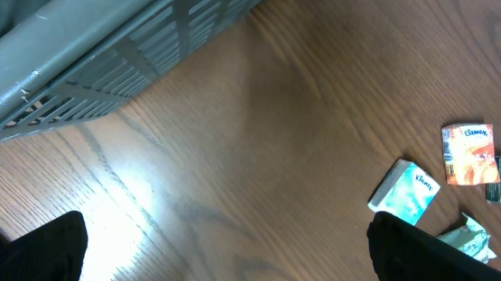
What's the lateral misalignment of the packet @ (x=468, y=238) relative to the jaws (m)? Roughly 0.299 meters to the right for the packet @ (x=468, y=238).
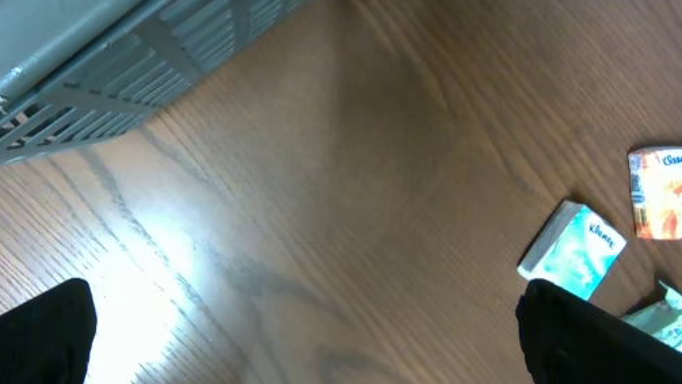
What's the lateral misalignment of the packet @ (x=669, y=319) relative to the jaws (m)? Roughly 0.299 meters to the right for the packet @ (x=669, y=319).
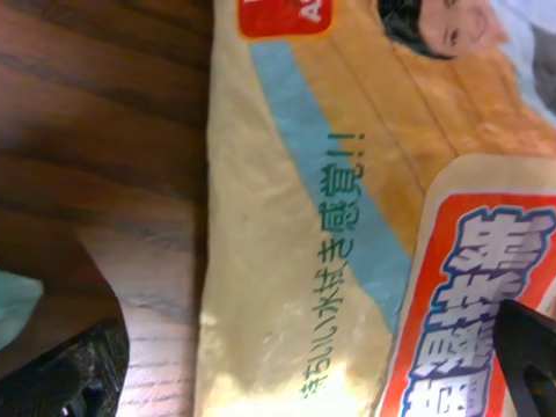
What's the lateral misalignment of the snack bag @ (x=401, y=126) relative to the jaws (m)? Roughly 0.019 meters to the right for the snack bag @ (x=401, y=126).
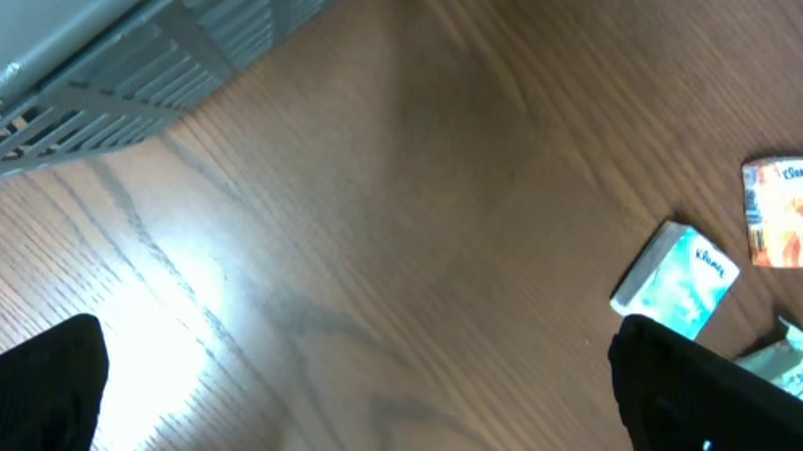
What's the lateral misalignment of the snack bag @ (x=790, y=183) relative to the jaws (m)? Roughly 0.297 meters to the right for the snack bag @ (x=790, y=183).
